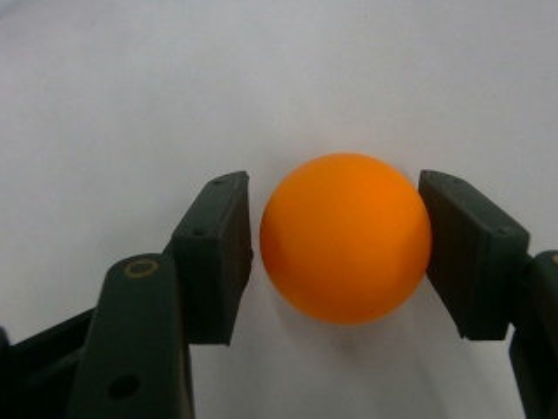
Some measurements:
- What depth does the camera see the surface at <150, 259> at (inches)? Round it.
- Approximately 3 inches.
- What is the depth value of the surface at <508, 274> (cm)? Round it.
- Approximately 7 centimetres.
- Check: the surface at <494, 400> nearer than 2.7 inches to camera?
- No.
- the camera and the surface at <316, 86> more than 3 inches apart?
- Yes.
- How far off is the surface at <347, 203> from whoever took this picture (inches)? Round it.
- Approximately 3 inches.
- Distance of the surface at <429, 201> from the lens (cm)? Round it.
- Approximately 9 centimetres.
